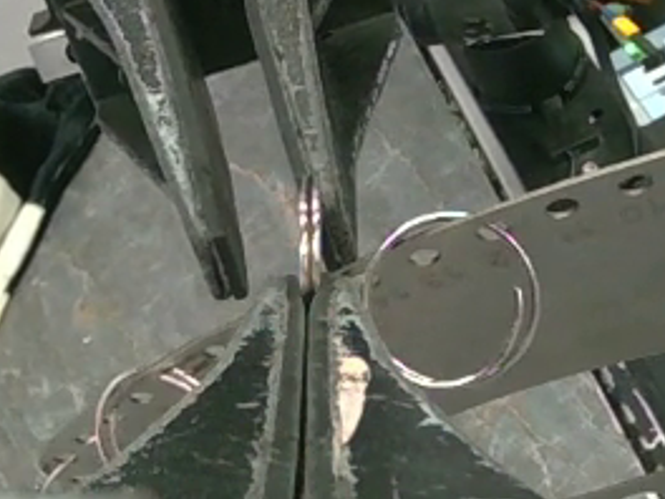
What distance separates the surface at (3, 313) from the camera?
It's about 28.5 in away.

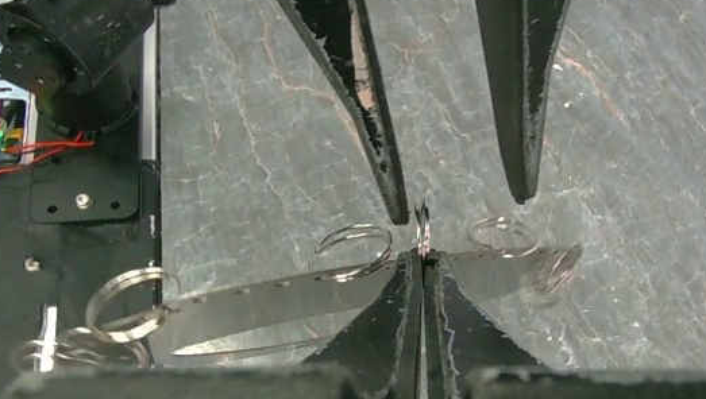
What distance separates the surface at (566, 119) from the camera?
It's about 21.8 in away.

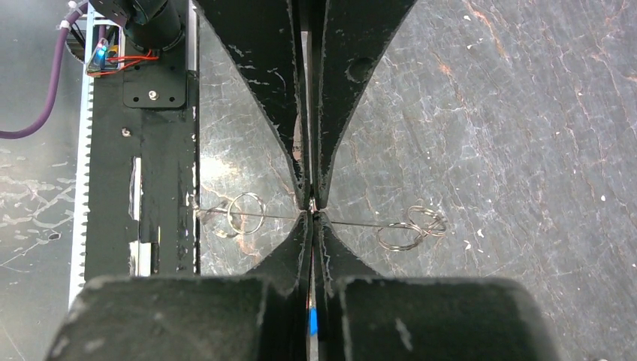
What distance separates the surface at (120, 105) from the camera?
It's about 14.8 in away.

